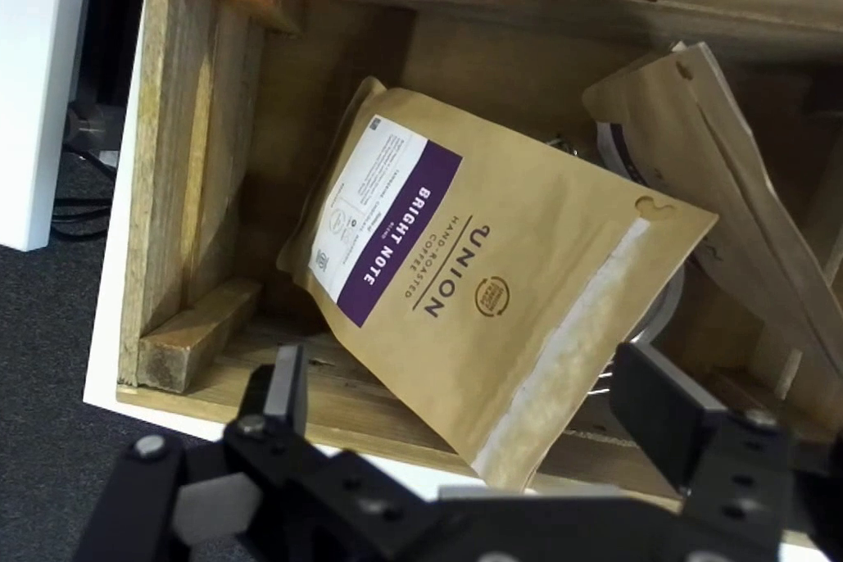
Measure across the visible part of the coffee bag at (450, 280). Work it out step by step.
True span: about 12.7 cm
Edges: (379, 380), (547, 145)
Apparent span = sqrt((547 - 379)^2 + (380 - 145)^2) = 289 px
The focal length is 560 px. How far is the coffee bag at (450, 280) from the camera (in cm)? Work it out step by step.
Distance = focal length * true span / apparent span = 560 * 12.7 / 289 = 24.6 cm
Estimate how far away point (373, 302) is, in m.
0.275
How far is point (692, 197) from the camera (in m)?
0.206
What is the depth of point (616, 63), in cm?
32.4
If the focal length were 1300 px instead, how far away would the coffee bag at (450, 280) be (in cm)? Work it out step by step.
Distance = focal length * true span / apparent span = 1300 * 12.7 / 289 = 57.1 cm
